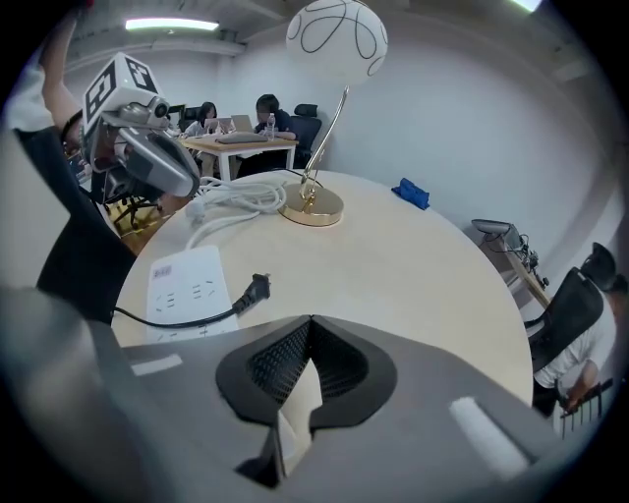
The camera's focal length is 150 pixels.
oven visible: No.
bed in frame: No.
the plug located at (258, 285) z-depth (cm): 14.9
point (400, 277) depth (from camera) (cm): 22.1
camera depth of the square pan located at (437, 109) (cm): Not in the image.
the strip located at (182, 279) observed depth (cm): 12.5
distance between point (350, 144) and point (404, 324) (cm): 182.8
